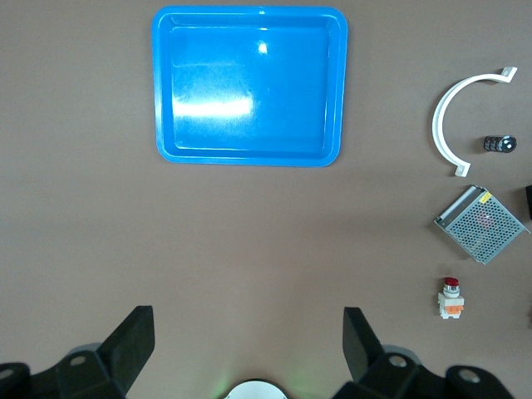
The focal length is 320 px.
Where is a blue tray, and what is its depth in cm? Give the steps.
Location: (248, 78)
Edge pixels: (155, 85), (344, 86)
Apparent span = √((344 − 155)² + (86 − 85)²) = 189 px
Physical span ≈ 33.3 cm
Distance = focal length × physical span ÷ apparent span = 320 × 33.3 ÷ 189 = 56.4 cm
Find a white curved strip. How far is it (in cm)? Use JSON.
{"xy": [504, 78], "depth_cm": 54.3}
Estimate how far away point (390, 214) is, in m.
0.626
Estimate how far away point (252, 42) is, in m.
0.568
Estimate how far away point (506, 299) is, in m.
0.654
